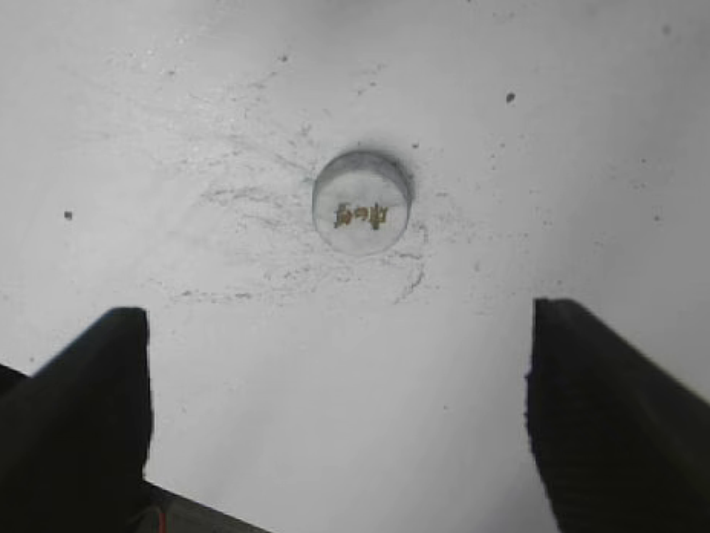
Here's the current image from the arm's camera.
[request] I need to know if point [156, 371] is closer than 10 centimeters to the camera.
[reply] No
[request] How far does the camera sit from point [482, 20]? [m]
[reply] Roughly 0.196 meters.
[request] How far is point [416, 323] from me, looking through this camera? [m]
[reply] Roughly 0.247 meters from the viewpoint.
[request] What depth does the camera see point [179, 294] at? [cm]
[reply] About 24.4 centimeters from the camera.
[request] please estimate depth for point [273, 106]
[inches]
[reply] Roughly 8.3 inches from the viewpoint.
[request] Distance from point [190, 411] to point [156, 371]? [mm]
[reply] Roughly 20 millimeters in a straight line.
